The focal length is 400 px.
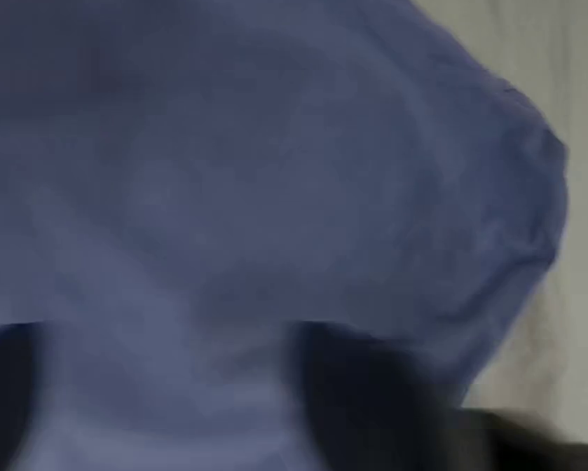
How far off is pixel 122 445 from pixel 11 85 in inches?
7.43

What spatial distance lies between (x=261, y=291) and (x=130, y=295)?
0.207 ft

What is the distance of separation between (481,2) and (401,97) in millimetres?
190

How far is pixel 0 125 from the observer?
15.1 cm

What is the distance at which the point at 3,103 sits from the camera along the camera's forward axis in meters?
0.152

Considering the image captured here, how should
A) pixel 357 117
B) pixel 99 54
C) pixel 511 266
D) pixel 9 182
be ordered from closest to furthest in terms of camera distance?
pixel 9 182 < pixel 99 54 < pixel 357 117 < pixel 511 266

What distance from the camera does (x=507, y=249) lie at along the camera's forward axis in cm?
28.1

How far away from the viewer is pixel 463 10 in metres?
0.312

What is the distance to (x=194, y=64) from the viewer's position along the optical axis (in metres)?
0.198

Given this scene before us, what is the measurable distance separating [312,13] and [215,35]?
0.242ft

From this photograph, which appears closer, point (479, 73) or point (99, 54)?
point (99, 54)

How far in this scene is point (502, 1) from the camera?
352mm

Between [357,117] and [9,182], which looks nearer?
[9,182]

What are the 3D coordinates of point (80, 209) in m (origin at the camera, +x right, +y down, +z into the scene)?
(-0.097, -0.010, 0.164)

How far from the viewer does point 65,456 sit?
0.151m

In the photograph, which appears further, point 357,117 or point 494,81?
point 494,81

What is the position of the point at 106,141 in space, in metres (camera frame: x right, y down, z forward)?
(-0.089, -0.044, 0.172)

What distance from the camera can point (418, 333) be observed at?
0.244m

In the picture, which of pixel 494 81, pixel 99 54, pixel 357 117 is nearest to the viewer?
pixel 99 54

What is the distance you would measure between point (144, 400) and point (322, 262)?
4.41 inches

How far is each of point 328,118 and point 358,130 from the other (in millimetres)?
21

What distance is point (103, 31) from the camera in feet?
0.583

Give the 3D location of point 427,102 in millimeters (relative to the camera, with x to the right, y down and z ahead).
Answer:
(98, -87, 266)
